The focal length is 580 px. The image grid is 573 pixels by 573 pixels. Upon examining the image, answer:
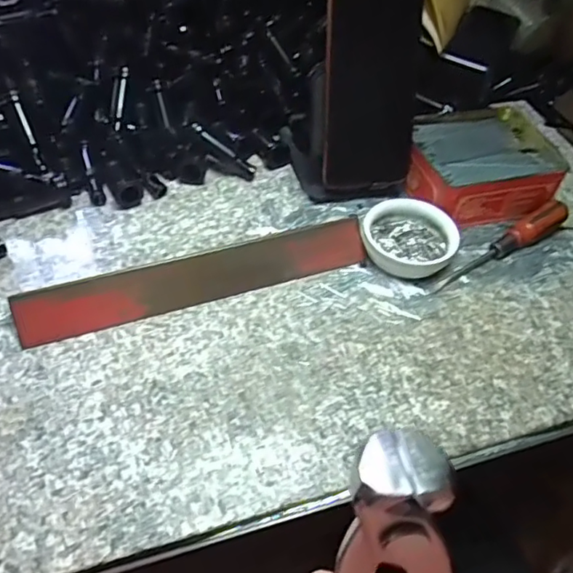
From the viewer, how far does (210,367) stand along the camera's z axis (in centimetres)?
38.7

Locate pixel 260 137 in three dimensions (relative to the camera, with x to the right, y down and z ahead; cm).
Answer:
(-2.4, -14.1, 54.8)

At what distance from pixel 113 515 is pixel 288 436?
0.111 metres

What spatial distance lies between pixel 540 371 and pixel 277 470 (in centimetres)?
20.4

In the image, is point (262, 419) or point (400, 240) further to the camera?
point (400, 240)

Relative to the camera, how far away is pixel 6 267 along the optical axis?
1.412 feet

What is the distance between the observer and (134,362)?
384mm

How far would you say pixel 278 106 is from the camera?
1.839ft

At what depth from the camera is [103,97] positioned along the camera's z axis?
518mm

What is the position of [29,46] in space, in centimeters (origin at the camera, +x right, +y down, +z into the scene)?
(-22.6, -21.0, 50.8)

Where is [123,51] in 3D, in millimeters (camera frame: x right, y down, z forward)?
(-157, -225, 557)

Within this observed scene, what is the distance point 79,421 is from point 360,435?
175 millimetres

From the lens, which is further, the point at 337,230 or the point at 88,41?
the point at 88,41

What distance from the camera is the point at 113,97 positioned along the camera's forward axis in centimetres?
51.3

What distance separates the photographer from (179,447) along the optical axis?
0.347m

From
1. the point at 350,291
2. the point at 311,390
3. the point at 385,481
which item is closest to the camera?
the point at 385,481

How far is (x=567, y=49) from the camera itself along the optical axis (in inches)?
28.62

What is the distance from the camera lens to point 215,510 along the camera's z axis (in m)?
0.323

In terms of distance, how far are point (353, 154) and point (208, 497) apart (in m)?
0.304

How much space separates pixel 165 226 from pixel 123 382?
0.151 meters

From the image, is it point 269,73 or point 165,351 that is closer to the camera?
point 165,351

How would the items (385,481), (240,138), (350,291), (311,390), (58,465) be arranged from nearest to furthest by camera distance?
(385,481) < (58,465) < (311,390) < (350,291) < (240,138)

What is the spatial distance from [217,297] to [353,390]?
0.408ft
